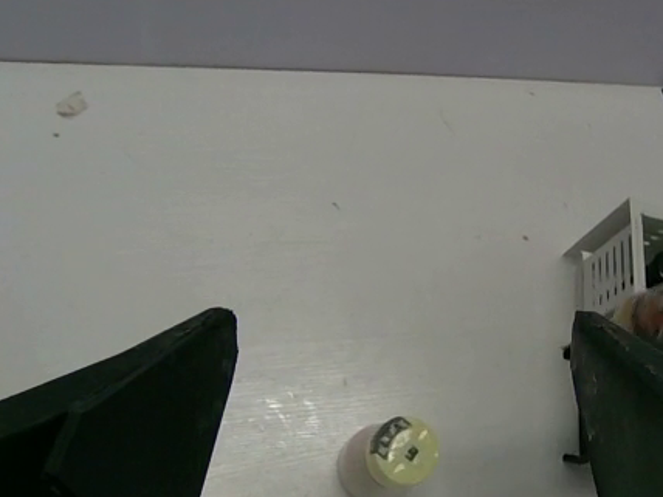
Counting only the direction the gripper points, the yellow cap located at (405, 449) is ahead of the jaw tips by 0.08 meters.
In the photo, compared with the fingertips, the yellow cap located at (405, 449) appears lower.
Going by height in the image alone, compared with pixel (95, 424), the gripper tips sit higher.
